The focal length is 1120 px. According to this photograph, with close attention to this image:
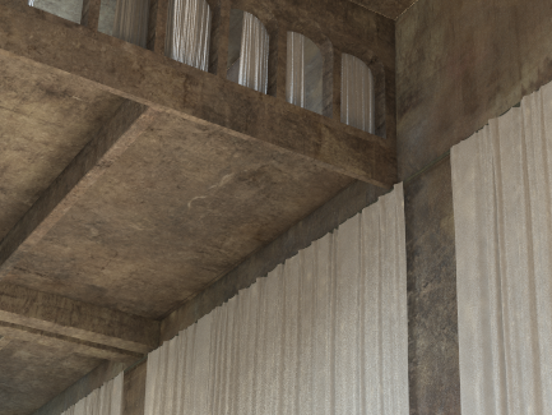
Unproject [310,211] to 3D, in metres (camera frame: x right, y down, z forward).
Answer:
(0.52, 0.07, 16.94)

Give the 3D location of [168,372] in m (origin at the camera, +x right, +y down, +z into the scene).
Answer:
(-1.88, 2.89, 19.53)

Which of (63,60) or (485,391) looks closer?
(485,391)

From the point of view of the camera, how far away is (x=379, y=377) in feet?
45.6

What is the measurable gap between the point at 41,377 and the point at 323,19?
11746 mm

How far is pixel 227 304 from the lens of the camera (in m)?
18.2

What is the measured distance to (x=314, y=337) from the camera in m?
15.6

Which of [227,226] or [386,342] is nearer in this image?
[386,342]

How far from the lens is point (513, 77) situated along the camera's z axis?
1360cm

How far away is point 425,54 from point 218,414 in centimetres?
642

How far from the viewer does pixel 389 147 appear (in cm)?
1535

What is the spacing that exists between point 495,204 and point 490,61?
7.06 ft

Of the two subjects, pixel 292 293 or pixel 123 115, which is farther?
pixel 292 293

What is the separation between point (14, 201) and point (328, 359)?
215 inches

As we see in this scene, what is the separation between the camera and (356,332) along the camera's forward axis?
48.0ft

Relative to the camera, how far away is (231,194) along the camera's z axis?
16.6 metres

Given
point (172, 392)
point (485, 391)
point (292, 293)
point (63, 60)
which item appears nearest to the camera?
point (485, 391)

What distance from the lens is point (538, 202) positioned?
12.2 m

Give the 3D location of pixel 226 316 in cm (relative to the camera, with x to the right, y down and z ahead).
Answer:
(-81, 177, 1812)

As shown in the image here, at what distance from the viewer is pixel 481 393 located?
1214cm

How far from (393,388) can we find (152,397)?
731 centimetres

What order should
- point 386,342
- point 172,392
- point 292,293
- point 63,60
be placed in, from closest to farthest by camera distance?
point 63,60 < point 386,342 < point 292,293 < point 172,392

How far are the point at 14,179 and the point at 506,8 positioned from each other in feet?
24.0
